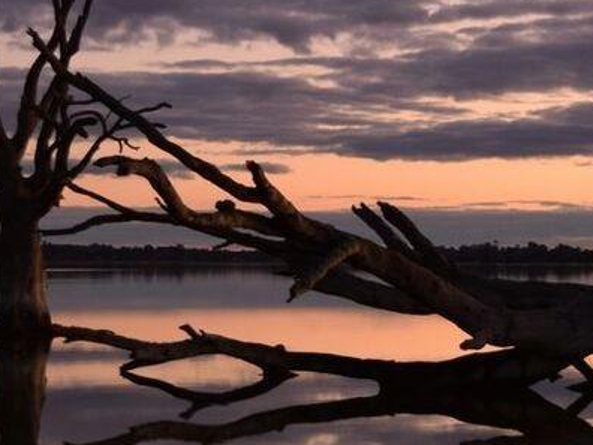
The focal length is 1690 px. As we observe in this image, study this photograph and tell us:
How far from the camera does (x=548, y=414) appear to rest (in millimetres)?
16727

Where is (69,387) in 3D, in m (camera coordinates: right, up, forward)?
(-2.49, -1.80, 18.63)

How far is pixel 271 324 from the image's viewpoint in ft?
101

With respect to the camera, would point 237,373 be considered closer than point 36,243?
Yes

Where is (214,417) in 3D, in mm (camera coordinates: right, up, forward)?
(-755, -1797, 15713)

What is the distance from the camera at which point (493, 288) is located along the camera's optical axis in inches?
720

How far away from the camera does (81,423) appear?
1515cm

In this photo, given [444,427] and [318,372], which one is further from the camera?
[318,372]

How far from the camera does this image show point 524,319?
17.8m

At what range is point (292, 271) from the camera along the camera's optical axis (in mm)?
17905

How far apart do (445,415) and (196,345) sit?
107 inches

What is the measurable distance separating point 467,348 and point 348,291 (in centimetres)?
226

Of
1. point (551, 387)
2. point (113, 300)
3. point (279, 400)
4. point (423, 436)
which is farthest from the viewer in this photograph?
point (113, 300)

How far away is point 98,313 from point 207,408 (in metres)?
17.3

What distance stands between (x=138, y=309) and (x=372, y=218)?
17324 millimetres

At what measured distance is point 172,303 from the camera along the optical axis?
3881 cm

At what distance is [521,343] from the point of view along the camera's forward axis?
58.6ft

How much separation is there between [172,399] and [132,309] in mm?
17924

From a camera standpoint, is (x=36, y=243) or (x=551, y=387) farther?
(x=36, y=243)

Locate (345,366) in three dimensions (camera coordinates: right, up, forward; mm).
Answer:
(554, -1635, 19337)

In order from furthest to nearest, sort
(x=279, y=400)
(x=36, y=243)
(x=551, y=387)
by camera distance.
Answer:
(x=36, y=243)
(x=551, y=387)
(x=279, y=400)

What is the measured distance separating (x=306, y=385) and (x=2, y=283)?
26.2 ft

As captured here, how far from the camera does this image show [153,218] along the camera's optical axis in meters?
18.4
